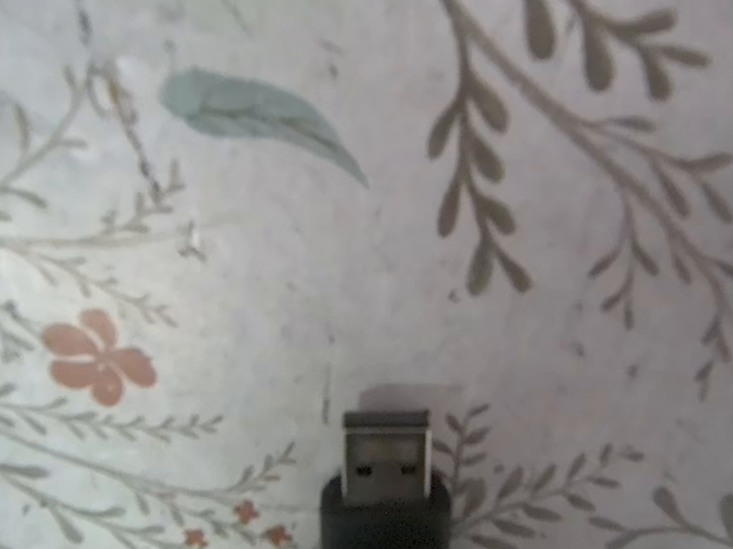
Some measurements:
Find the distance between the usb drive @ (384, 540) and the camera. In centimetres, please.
about 8.4 cm
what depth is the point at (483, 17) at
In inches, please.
about 2.5 in
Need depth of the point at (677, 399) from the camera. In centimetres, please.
about 7.9 cm
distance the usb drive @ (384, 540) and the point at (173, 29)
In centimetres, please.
about 6.9 cm
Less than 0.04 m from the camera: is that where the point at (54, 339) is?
no
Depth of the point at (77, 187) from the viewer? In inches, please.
about 2.8 in
